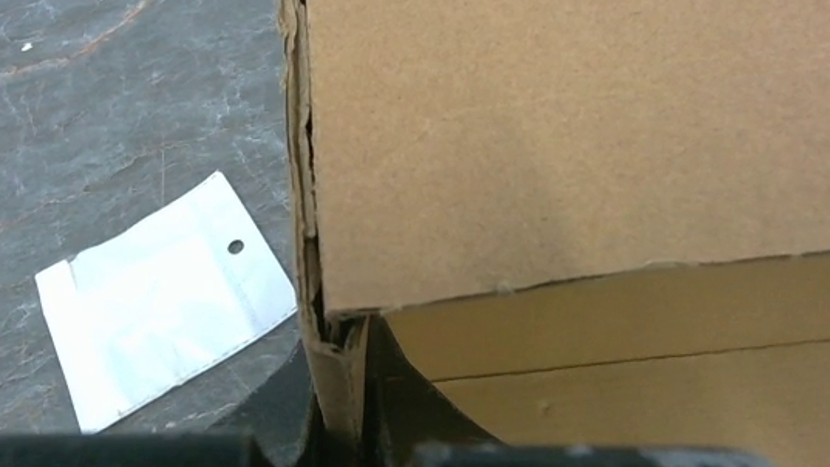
Which side is the small white paper card on compared to the box at 568,133 in the image, right or left? Answer: left
The small white paper card is fixed. To meet it, should the box at 568,133 go farther from the camera or closer to the camera? Reply with one of those two words. Answer: farther
Based on the image, is the small white paper card more than 5cm across? Write 1 for yes and 0 for no. Answer: 1
Up or down in the image: which way must the box at 568,133 move to reach the small white paper card? Answer: down
